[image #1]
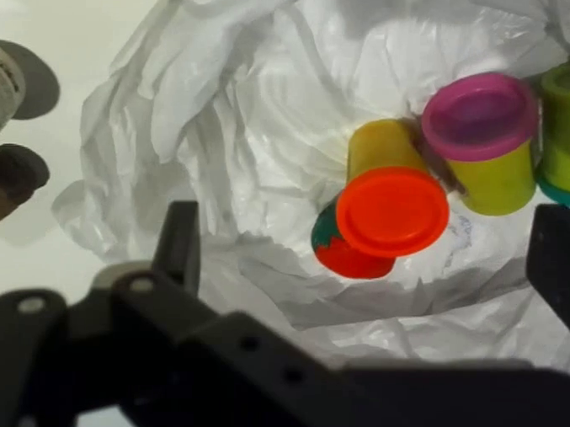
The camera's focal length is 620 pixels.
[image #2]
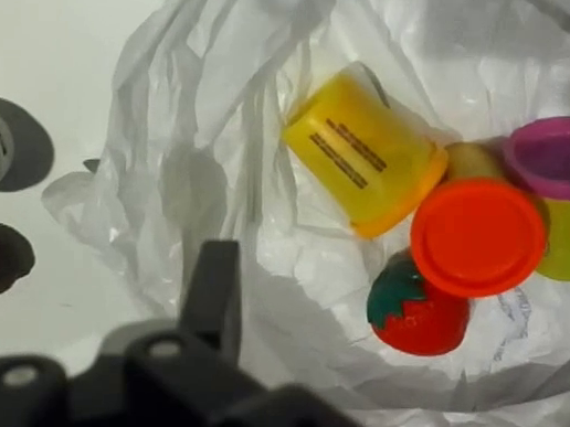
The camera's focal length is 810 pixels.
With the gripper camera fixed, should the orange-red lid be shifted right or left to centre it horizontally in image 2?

Left.

